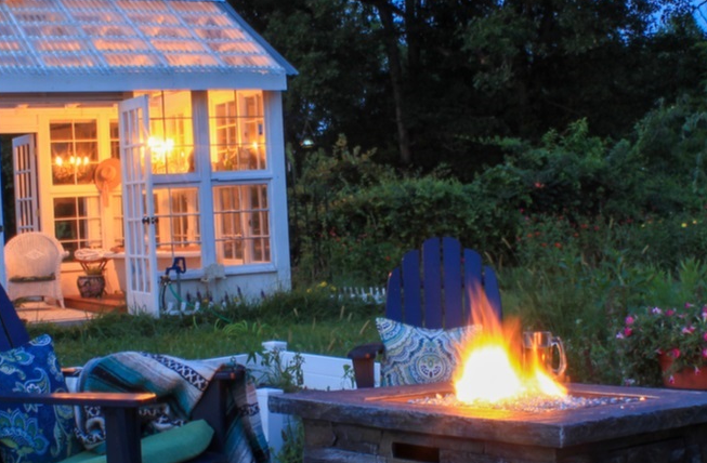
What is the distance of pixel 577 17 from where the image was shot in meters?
17.1

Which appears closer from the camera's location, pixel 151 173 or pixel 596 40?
pixel 151 173

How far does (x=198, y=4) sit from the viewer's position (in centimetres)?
1226

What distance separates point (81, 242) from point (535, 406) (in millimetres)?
10966

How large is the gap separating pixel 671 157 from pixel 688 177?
54.7 inches

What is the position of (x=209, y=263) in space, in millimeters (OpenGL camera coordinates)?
(-1276, -283, -10614)

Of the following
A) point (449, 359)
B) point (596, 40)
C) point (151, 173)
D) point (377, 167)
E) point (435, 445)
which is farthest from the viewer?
point (596, 40)

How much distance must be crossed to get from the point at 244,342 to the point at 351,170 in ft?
22.5

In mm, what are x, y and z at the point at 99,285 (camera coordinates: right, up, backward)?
(-2527, -532, -11866)

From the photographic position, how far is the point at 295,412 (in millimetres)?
3149

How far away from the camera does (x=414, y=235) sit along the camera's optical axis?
12.5 metres

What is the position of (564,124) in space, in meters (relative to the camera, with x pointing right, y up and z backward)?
(3.39, 1.71, -19.51)

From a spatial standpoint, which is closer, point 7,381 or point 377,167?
point 7,381

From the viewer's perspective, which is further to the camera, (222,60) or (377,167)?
(377,167)

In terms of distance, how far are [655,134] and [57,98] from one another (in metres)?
8.00

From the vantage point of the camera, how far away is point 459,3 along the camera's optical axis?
19.6m

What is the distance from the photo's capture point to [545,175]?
1366 cm

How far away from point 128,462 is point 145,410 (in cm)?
86

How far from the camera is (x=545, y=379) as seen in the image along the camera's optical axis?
3179 millimetres

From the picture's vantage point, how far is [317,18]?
18024mm

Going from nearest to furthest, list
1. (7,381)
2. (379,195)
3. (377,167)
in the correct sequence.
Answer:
(7,381)
(379,195)
(377,167)

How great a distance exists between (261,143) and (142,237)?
4.75 ft

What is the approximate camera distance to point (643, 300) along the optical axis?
5539 mm
